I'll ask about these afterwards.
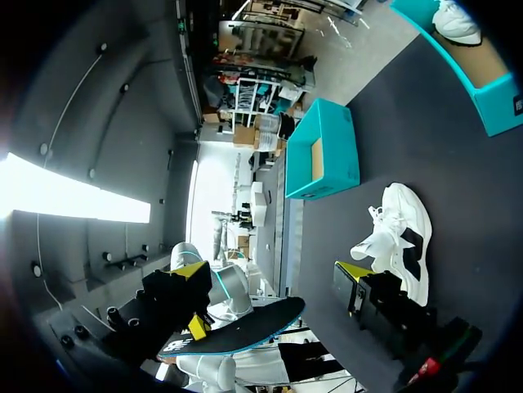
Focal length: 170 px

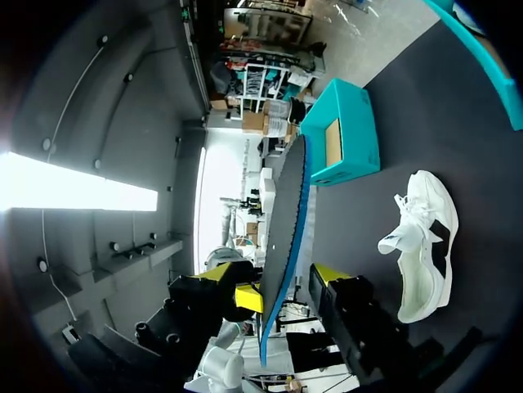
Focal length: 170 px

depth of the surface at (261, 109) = 14ft
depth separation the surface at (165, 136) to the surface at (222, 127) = 4ft
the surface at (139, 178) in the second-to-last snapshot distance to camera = 10ft
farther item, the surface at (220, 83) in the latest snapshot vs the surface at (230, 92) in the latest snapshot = the surface at (230, 92) in the latest snapshot
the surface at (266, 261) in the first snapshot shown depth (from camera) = 6ft
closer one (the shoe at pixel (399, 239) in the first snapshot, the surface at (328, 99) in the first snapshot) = the shoe at pixel (399, 239) in the first snapshot
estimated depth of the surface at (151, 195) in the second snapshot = 6ft
